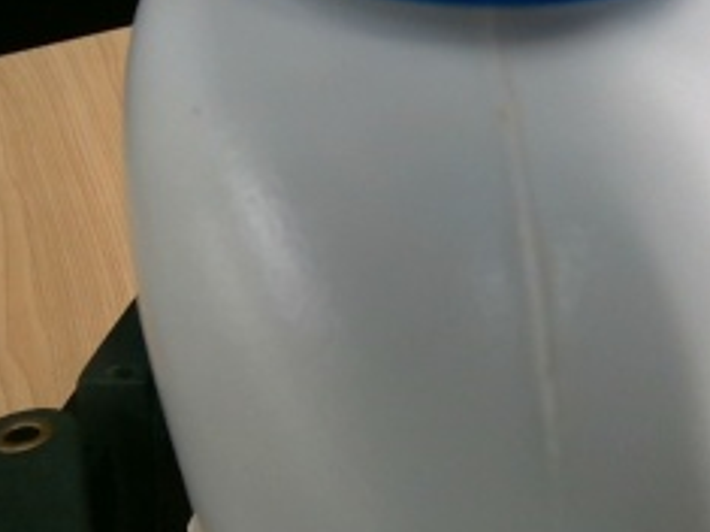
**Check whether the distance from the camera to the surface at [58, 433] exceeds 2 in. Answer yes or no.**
yes

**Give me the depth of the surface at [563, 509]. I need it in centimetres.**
5.6 cm

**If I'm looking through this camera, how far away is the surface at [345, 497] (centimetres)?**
5.8 cm

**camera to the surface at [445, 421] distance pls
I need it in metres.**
0.056 m

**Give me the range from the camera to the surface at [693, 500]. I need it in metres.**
0.057 m

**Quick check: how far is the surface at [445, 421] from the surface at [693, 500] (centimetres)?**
2.2 cm

